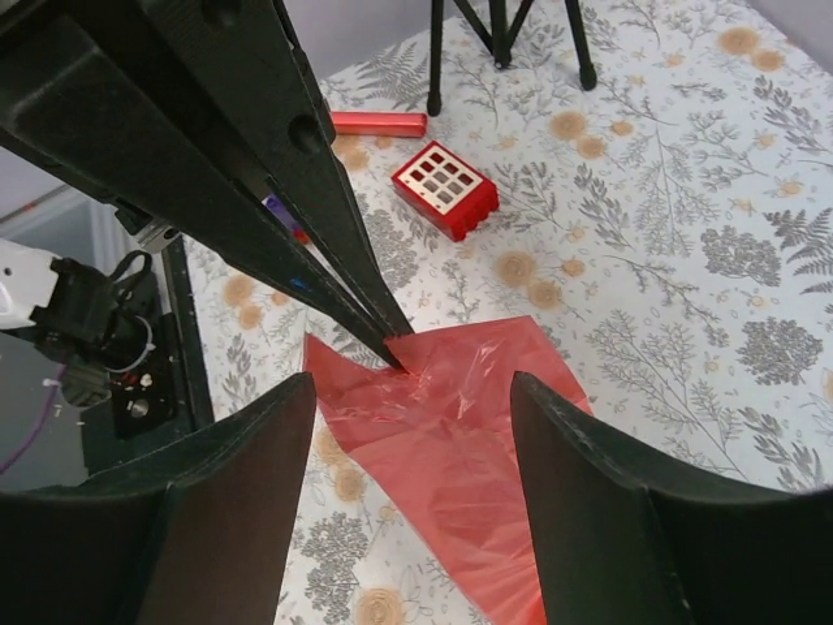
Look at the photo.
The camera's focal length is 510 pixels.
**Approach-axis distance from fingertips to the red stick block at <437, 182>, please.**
Roughly 36.1 cm.

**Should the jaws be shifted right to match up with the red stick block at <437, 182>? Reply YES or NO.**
YES.

